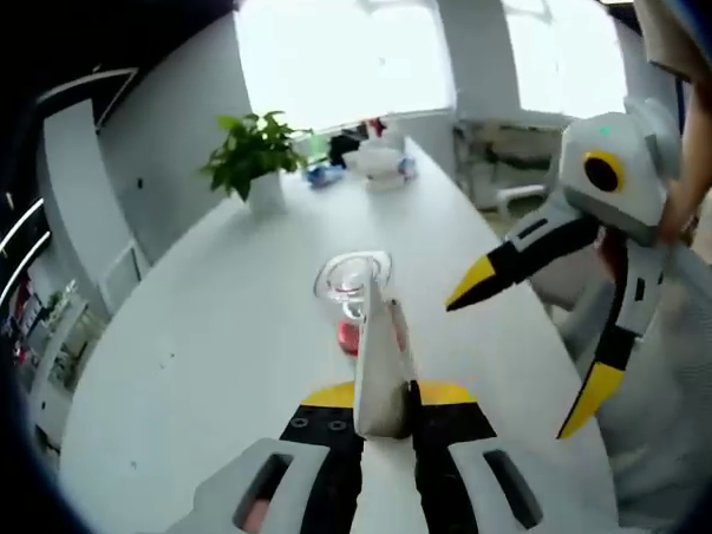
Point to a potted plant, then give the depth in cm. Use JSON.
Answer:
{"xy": [254, 155], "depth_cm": 67.1}

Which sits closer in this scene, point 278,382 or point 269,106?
point 278,382

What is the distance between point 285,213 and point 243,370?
0.56 meters

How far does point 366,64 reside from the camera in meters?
1.59

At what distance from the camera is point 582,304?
0.621 feet

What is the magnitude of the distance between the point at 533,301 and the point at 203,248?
2.921ft

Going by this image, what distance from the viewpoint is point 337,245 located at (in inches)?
19.60

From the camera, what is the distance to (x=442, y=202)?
54.9cm

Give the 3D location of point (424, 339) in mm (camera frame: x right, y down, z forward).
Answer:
(78, 83, 271)

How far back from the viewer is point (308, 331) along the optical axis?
0.33 meters

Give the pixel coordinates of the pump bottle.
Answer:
(381, 379)

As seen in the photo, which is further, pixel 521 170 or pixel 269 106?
pixel 269 106

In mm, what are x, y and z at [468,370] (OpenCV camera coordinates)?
(114, 106, 223)

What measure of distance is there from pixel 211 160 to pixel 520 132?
2093 millimetres

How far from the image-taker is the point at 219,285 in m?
0.50

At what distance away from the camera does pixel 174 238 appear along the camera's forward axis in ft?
8.04

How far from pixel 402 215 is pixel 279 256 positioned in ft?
0.93

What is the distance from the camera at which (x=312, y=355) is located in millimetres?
293

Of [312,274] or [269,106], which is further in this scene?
[269,106]
